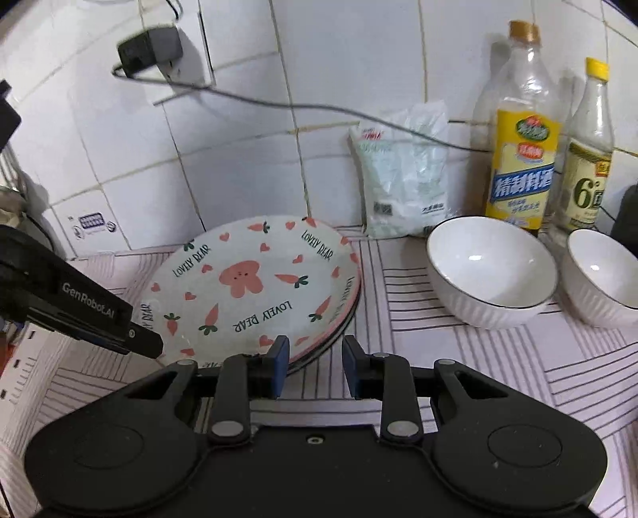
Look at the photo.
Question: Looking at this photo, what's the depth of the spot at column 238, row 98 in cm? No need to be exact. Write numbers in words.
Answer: Twenty-eight centimetres.

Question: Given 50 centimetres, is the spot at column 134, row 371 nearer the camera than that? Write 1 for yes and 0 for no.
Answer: 1

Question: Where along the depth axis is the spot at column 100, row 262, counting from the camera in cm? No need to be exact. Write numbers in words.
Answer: Thirty-nine centimetres.

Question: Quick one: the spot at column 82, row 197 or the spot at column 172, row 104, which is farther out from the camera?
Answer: The spot at column 82, row 197.

